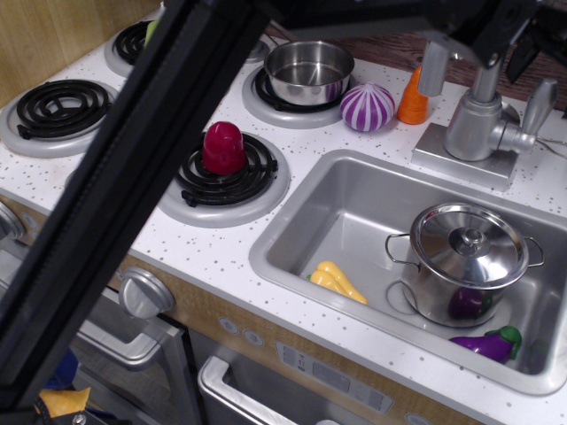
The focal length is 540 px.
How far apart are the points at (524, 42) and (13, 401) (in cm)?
43.1
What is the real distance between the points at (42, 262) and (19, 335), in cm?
2.4
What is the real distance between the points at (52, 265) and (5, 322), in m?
0.030
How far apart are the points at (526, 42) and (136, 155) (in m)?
0.383
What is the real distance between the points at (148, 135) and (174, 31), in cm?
3.0
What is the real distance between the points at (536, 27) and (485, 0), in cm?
32.8
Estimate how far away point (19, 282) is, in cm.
17.9
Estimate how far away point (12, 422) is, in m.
0.188
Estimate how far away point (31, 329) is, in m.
0.174
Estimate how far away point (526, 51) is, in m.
0.441
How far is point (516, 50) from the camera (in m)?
0.447
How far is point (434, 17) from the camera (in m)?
0.136
